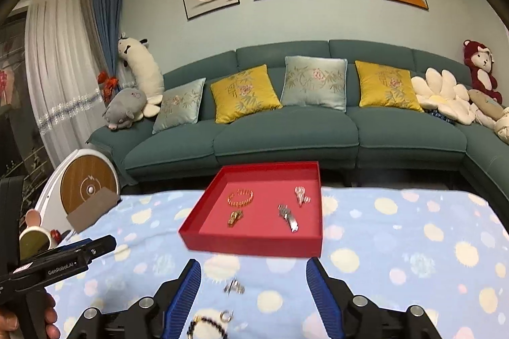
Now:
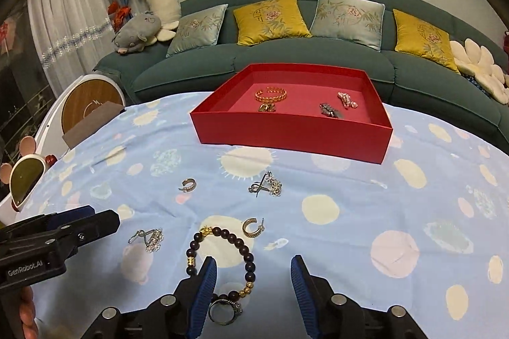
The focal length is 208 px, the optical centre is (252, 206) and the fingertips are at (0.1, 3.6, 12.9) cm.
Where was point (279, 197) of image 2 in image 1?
[242, 295]
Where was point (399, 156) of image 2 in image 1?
[338, 247]
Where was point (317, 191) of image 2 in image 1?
[268, 288]
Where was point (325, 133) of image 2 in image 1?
[273, 246]
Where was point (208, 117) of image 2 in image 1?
[191, 236]
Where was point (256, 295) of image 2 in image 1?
out of view
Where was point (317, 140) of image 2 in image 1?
[270, 249]
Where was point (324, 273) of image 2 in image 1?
out of view
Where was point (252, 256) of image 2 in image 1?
[226, 334]
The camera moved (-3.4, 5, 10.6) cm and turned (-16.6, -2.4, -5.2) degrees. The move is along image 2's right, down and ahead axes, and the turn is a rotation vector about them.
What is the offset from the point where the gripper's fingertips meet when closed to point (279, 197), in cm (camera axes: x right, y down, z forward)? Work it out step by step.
Same point in image 1: (242, 295)
Lens distortion: small
Corrected for the turn = (242, 295) rotated by (16.6, 2.4, 5.2) degrees = (246, 229)
Parallax in x = 246 - 279 = -33 px
Pixels from centre = 246 - 252 = -6 px
Depth = (focal length * move right - pixels from centre * move ahead) / parallax = (208 * (-3.4) - (-6) * 10.6) / (-33) = (-707.2 - (-63.6)) / (-33) = -643.6 / (-33) = 19.5 cm
Right of the camera = (x - centre x) * depth / focal length = (279 - 252) * 19.5 / 208 = 2.5 cm
Down from the camera = (y - centre y) * depth / focal length = (197 - 206) * 19.5 / 208 = -0.8 cm
Offset = (right, down, depth) - fingertips = (2.5, -0.8, 19.5) - (0.1, 3.6, 12.9) = (2.4, -4.4, 6.6) cm
Between the fingers? no
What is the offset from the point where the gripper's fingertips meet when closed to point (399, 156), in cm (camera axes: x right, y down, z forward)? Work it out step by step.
Same point in image 1: (338, 247)
Lens distortion: too large to triangulate
Depth: about 20.4 cm
Right of the camera: about 18.2 cm
Down from the camera: about -6.1 cm
Offset = (right, down, depth) - fingertips = (18.2, -6.1, 20.4) - (0.1, 3.6, 12.9) = (18.1, -9.7, 7.5) cm
Between the fingers? no
